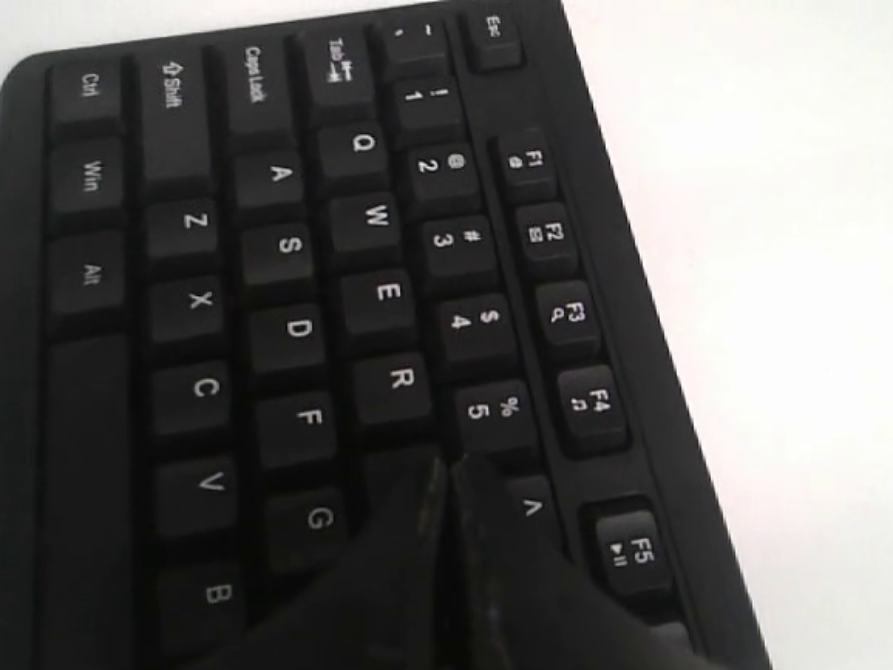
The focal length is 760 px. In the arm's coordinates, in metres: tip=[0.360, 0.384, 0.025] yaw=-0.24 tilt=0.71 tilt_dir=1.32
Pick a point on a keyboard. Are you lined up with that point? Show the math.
Keyboard: at (254, 309)
Going straight down, the gripper lands at: (442, 562)
Offset right in the picture ≈ -0.039 m
Offset up in the picture ≈ 0.049 m
Picture right, in the arm's axes = (cos(yaw), sin(yaw)) = (cos(-0.24), sin(-0.24)) = (0.971, -0.238)
Picture up, in the arm's axes = (-sin(yaw), cos(yaw)) = (0.238, 0.971)
Move = offset right · picture right + offset up · picture up = -0.039 · (0.971, -0.238) + 0.049 · (0.238, 0.971) = (-0.026, 0.057) m
Goal = tip + move = (0.360, 0.384) + (-0.026, 0.057) = (0.334, 0.441) m
Length of the move = √((-0.026)² + 0.057²) = 0.063 m
Lined up (within 0.02 m)? 0.063 ≥ 0.02, so no
